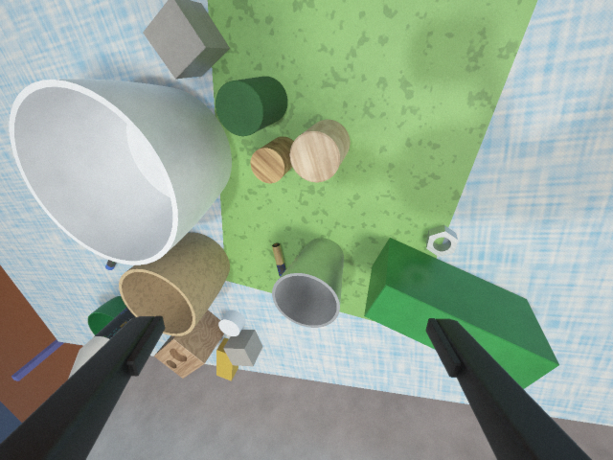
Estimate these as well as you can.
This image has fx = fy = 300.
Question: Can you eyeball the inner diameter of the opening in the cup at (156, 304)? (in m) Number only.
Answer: 0.090

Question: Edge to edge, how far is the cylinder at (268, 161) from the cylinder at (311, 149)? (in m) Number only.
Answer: 0.010

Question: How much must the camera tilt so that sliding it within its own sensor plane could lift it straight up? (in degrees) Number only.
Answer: 56

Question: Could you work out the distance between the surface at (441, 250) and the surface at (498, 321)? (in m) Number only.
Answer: 0.078

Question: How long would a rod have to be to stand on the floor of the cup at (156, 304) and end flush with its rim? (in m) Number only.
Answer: 0.088

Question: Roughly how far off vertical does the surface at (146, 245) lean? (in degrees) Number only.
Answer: 4

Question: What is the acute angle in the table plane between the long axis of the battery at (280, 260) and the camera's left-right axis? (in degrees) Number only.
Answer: 81

